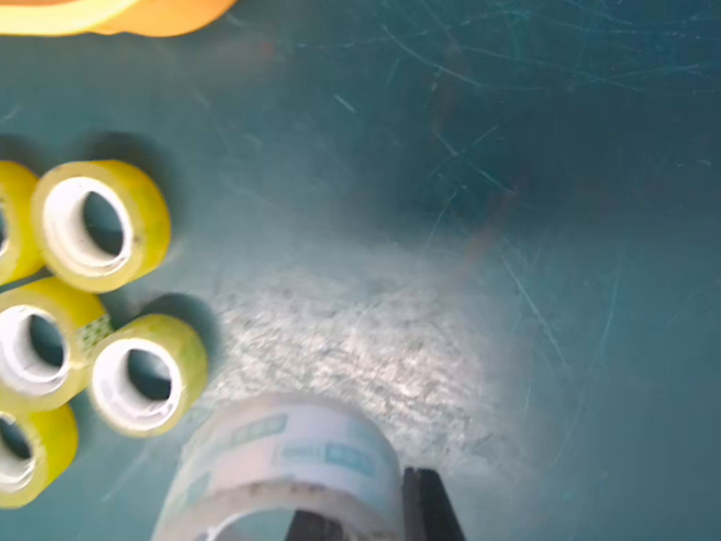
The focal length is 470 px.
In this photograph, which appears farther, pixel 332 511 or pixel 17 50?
pixel 17 50

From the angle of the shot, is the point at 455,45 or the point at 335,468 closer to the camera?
the point at 335,468

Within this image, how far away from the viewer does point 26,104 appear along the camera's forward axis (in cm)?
18.4

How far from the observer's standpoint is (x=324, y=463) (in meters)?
0.08

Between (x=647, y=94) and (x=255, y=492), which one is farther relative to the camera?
(x=647, y=94)

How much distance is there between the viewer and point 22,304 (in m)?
0.18

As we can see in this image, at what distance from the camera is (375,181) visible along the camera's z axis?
0.18 m

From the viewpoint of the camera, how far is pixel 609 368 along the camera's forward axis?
18.1cm

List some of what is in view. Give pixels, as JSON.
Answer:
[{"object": "transparent tape", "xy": [284, 460]}]

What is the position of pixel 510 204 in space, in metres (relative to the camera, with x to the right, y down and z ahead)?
(0.054, -0.023, 0.173)

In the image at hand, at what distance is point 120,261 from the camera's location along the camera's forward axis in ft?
0.59

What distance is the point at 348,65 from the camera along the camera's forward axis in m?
0.17

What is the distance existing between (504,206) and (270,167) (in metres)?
0.09

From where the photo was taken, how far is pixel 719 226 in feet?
0.55

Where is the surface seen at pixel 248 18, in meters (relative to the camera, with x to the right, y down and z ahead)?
(-0.041, -0.086, 0.168)

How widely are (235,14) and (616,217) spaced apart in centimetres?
15.4

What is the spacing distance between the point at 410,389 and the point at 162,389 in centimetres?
10.6

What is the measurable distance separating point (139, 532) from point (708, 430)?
0.24 metres
